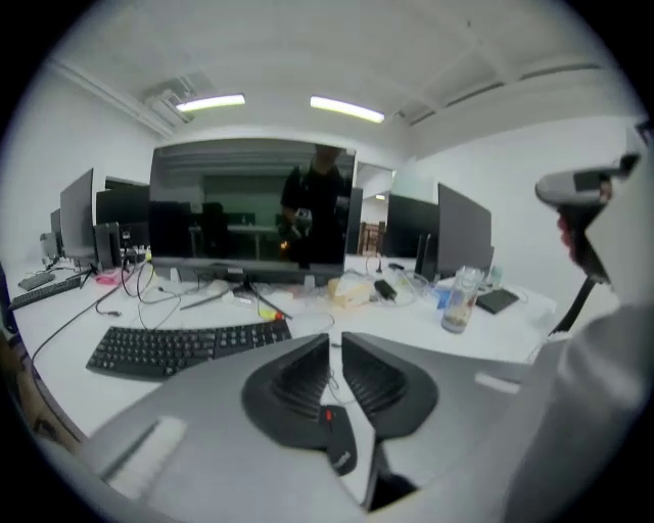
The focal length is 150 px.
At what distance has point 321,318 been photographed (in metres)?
0.396

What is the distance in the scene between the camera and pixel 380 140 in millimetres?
2511

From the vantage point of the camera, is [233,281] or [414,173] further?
[414,173]

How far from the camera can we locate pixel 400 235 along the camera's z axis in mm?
830

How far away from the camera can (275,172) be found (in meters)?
0.340

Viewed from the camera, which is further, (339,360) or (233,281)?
(233,281)

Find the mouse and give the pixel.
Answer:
(336,443)

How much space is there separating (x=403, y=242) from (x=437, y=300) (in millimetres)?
420

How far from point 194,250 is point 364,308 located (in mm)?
519

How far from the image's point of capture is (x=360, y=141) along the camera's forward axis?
2461mm

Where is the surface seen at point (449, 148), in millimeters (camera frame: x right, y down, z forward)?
(1929, -1790, 1769)

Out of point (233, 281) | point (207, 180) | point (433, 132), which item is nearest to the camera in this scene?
point (207, 180)

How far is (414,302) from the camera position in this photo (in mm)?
495

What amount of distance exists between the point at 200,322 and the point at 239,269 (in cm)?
16.9

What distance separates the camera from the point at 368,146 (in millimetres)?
2511

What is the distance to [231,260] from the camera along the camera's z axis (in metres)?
0.375

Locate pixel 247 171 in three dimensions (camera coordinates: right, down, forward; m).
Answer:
(-0.199, -0.220, 0.324)

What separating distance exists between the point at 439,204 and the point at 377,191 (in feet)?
9.591
